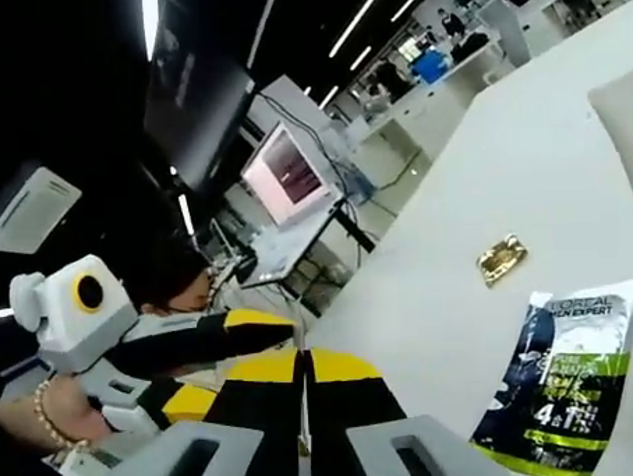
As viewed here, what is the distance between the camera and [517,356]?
0.659ft

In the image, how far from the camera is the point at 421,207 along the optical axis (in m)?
0.641

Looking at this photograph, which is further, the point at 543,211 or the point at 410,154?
the point at 410,154

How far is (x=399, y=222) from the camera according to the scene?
67.6cm

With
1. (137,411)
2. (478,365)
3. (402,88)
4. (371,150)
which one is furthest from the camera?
(402,88)

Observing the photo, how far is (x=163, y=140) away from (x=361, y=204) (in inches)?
130.46

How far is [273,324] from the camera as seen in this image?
180 millimetres

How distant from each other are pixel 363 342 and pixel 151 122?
3.180 feet

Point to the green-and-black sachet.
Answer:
(555,376)

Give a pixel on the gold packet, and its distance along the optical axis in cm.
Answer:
(502,257), 31.4 cm

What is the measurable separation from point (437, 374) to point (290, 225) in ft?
2.330

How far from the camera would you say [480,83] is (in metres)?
2.090

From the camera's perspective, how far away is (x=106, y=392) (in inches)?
4.71

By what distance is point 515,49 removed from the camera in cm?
132.9

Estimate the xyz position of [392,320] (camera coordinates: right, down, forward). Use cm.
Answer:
(11.2, 12.1, 41.4)

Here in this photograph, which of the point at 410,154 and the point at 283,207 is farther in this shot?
the point at 410,154

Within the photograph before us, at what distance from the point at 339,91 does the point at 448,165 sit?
497.8cm

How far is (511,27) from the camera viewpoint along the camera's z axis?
1.235 metres

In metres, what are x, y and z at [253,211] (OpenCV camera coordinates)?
(-1.059, -0.439, 4.862)
